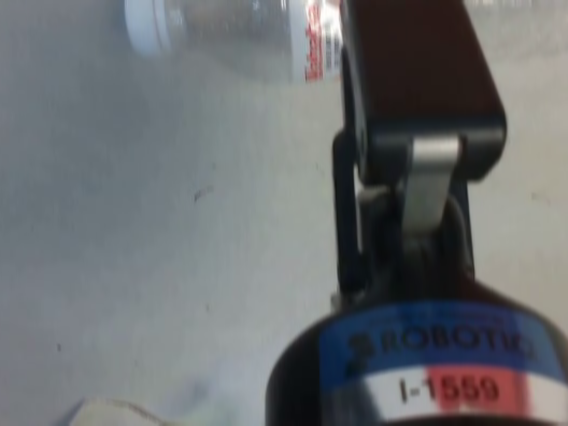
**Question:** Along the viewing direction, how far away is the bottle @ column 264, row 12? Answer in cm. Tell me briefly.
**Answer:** It's 28.0 cm away.

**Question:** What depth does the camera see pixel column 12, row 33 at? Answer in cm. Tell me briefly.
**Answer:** The depth is 34.1 cm.

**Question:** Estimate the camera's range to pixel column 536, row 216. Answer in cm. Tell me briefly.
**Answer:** Its depth is about 46.6 cm.

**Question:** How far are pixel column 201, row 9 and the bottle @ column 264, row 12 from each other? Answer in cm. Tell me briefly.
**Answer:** Best guess: 3.0 cm.

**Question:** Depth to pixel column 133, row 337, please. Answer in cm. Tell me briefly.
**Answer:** Roughly 53.9 cm.

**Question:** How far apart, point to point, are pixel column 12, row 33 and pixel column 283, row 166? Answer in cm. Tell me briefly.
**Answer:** About 17.1 cm apart.

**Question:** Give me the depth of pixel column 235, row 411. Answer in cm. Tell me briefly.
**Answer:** Depth: 60.5 cm.

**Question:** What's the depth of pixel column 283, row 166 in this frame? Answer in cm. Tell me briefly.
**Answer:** Roughly 41.7 cm from the viewpoint.

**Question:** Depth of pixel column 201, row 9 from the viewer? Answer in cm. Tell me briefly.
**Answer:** It's about 29.0 cm away.

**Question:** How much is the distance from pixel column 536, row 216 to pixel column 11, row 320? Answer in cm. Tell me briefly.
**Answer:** The distance is about 40.1 cm.

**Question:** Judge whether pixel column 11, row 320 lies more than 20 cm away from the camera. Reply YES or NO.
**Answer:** YES

